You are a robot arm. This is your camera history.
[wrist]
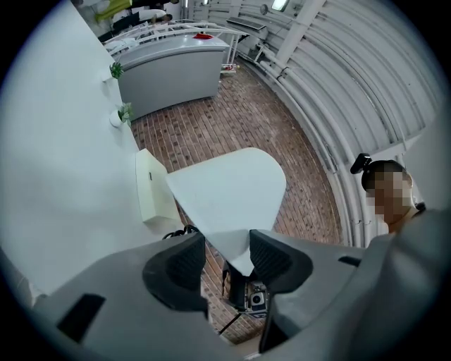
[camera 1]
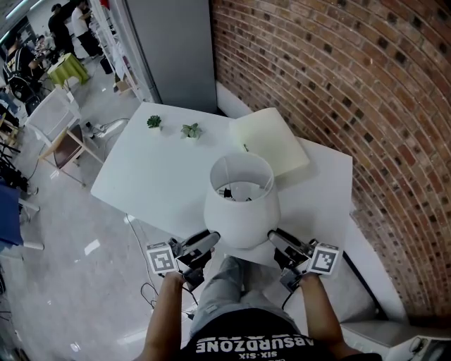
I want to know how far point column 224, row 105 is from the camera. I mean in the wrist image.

110 cm

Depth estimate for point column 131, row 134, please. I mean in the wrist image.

40 cm

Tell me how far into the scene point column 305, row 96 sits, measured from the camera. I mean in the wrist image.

101 cm

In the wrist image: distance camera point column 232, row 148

99 cm

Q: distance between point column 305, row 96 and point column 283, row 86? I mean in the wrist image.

37 cm

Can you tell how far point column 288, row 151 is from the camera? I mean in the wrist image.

114 cm

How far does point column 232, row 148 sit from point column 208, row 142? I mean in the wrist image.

24 cm

